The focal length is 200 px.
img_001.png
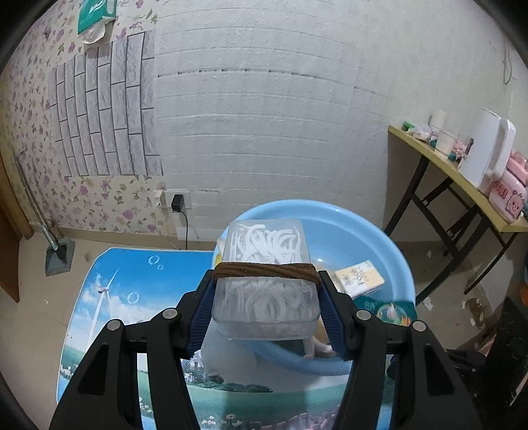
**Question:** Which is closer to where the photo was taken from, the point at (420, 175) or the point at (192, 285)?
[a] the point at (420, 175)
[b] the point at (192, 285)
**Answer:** [b] the point at (192, 285)

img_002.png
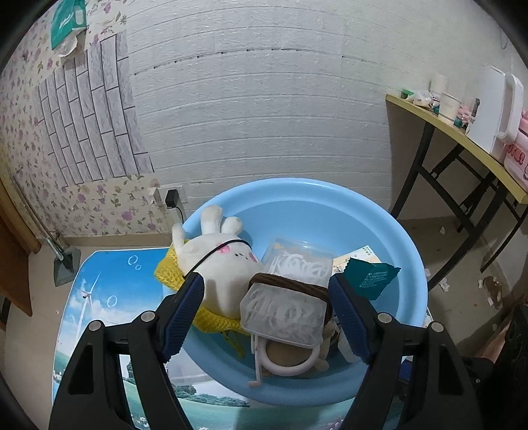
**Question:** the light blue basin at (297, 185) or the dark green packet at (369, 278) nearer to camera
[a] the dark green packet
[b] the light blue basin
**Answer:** [a] the dark green packet

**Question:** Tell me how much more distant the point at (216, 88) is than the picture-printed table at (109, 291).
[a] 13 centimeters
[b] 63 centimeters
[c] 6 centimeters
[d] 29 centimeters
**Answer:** [d] 29 centimeters

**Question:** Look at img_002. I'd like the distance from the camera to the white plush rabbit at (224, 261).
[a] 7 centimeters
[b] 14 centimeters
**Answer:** [b] 14 centimeters

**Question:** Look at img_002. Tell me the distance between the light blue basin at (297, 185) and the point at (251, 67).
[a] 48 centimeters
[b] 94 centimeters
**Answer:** [a] 48 centimeters

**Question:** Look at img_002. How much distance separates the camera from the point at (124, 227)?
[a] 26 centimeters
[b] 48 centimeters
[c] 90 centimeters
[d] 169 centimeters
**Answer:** [c] 90 centimeters

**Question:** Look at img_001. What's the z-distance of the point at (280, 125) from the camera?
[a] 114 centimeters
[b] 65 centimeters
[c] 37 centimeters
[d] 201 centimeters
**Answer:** [b] 65 centimeters

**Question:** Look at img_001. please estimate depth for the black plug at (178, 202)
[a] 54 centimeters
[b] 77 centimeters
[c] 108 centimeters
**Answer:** [b] 77 centimeters

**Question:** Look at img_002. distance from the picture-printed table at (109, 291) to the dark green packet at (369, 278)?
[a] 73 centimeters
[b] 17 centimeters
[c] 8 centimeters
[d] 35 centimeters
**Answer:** [d] 35 centimeters

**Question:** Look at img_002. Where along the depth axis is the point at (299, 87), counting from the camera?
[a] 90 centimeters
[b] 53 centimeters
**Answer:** [b] 53 centimeters

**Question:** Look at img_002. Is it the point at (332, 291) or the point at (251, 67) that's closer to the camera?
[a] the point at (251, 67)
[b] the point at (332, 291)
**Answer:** [b] the point at (332, 291)

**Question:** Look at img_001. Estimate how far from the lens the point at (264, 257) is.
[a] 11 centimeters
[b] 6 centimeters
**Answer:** [a] 11 centimeters

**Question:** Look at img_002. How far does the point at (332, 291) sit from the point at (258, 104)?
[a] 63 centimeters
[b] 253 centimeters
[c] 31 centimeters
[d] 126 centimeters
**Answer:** [a] 63 centimeters

